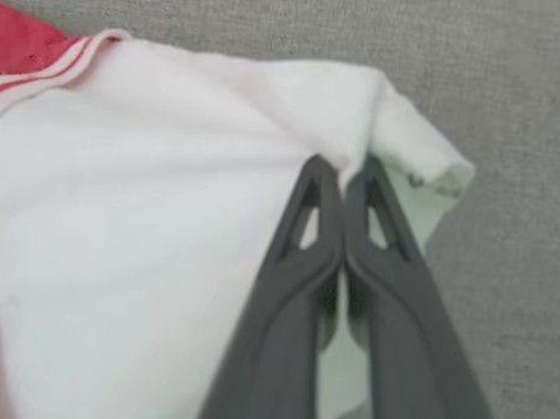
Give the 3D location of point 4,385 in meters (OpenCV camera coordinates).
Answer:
(-0.075, 0.047, 0.174)

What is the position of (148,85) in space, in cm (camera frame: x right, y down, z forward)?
(-3.5, -3.3, 16.0)

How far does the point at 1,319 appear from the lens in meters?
0.169

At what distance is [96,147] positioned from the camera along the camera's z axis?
0.489ft

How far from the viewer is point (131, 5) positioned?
0.656 ft

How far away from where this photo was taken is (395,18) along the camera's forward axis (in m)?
0.196

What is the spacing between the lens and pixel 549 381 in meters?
0.187

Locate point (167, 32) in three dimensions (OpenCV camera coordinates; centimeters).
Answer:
(-3.8, -6.0, 19.8)

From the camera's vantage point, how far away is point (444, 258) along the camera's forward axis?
0.189m

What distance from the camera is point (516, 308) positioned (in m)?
0.188

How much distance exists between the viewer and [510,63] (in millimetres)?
194

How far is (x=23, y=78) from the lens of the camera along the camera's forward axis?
0.176m
